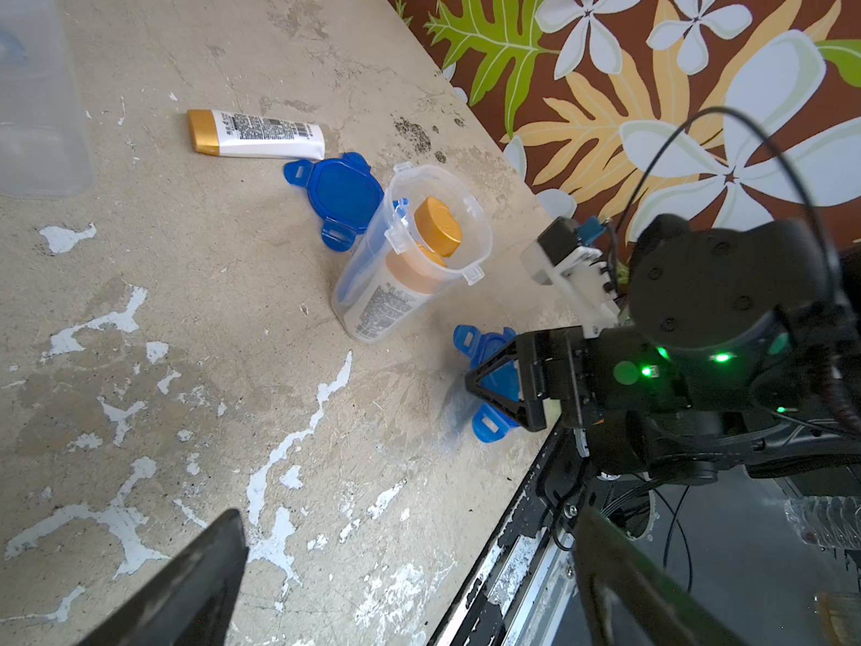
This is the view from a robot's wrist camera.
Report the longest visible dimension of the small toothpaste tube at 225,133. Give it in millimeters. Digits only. 117
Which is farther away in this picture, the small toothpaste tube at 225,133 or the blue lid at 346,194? blue lid
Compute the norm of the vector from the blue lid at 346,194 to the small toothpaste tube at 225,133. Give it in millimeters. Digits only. 118
